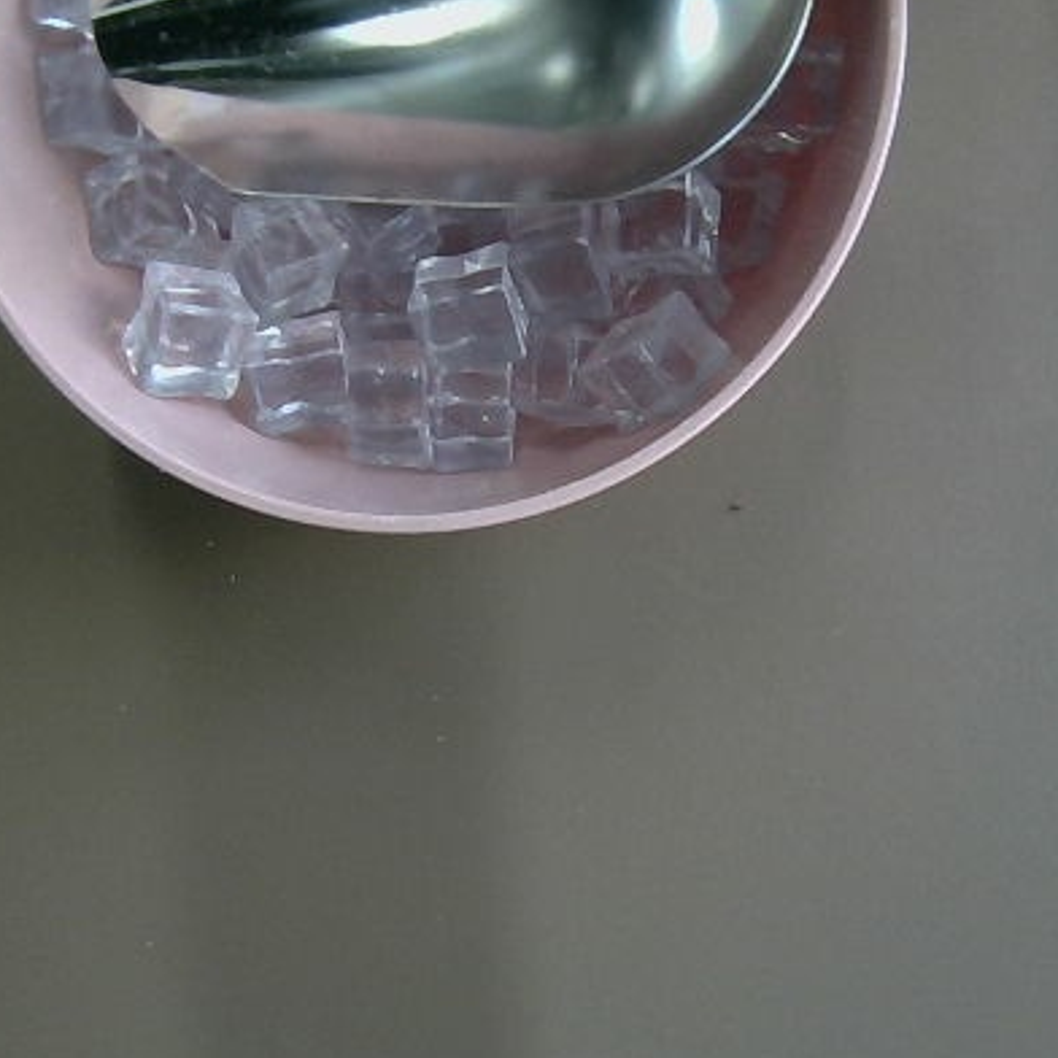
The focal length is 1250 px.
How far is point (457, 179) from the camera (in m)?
0.263
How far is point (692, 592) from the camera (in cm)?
34.4
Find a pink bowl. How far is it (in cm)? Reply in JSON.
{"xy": [12, 198], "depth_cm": 27.0}
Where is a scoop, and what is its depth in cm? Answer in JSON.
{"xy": [346, 85], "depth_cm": 25.3}
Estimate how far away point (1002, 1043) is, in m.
0.345
